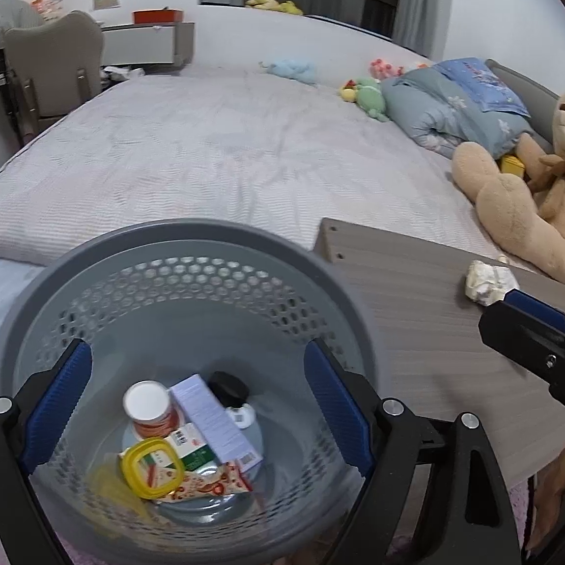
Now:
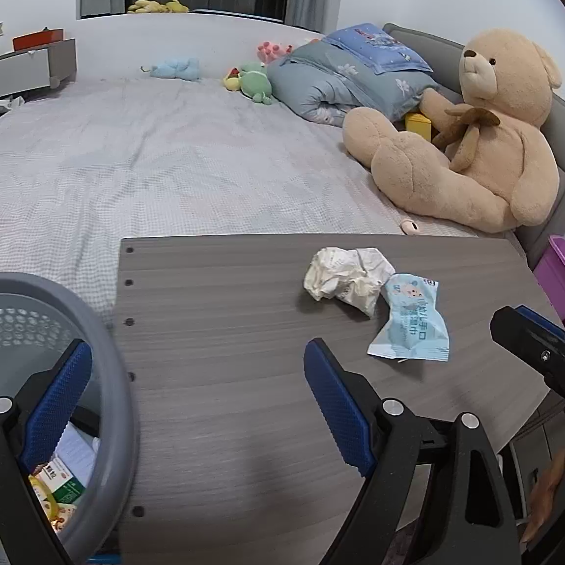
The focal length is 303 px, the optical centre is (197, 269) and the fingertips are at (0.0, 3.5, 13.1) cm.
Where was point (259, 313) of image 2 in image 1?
[434, 301]
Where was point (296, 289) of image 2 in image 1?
[453, 289]
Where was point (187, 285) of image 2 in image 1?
[385, 268]
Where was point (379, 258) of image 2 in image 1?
[509, 275]
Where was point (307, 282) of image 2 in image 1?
[468, 283]
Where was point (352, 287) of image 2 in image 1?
[491, 294]
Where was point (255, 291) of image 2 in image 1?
[430, 284]
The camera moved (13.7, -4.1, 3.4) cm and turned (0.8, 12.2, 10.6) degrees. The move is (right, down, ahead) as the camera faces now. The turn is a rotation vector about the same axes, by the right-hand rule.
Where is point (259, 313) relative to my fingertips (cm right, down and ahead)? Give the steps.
Same point in image 1: (434, 301)
Lens distortion: too large to triangulate
Estimated depth: about 25.2 cm
Right of the camera = (x - centre x) * depth / focal length = (259 - 197) * 25.2 / 303 = 5.2 cm
Down from the camera = (y - centre y) * depth / focal length = (313 - 269) * 25.2 / 303 = 3.7 cm
From the fingertips = (right, down, depth) - fingertips = (5.2, 3.7, 25.2) - (0.0, 3.5, 13.1) = (5.2, 0.2, 12.1) cm
Between the fingers? no
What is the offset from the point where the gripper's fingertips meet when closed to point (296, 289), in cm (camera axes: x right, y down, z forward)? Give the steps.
Same point in image 1: (453, 289)
Lens distortion: too large to triangulate
Estimated depth: about 27.3 cm
Right of the camera: about 9.2 cm
Down from the camera: about 1.8 cm
From the fingertips = (right, down, depth) - fingertips = (9.2, 1.8, 27.3) - (0.0, 3.5, 13.1) = (9.2, -1.7, 14.2) cm
Between the fingers? no
